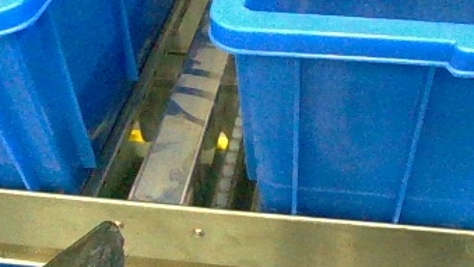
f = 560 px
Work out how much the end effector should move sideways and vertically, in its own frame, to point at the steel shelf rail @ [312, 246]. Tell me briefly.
Shift 2mm right and 175mm down.
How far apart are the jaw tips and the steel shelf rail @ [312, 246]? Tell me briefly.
Estimated at 255mm.
